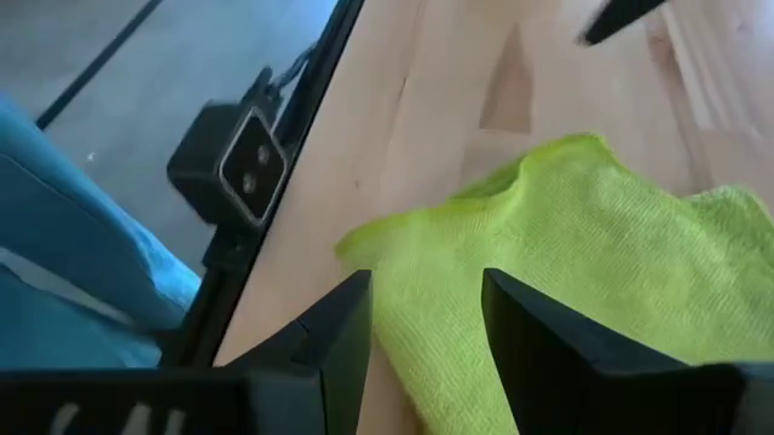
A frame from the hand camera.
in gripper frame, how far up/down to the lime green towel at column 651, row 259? down: 0.020 m
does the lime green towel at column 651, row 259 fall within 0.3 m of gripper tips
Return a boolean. true
